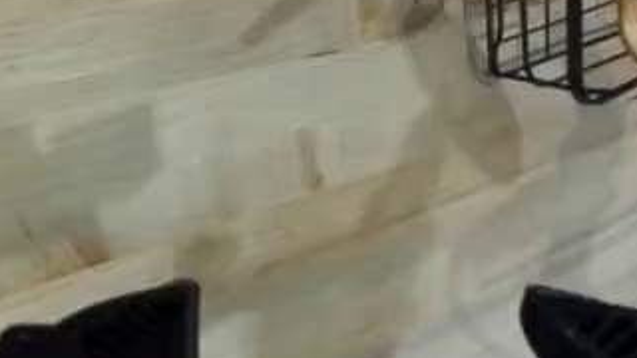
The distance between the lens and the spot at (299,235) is 505mm.
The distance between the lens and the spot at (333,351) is 546mm.
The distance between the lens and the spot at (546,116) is 674mm.
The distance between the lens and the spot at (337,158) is 518mm.
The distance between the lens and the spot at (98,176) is 398mm.
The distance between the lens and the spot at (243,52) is 452mm.
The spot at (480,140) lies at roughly 619mm from the camera.
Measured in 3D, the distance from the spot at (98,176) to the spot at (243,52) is 121mm.
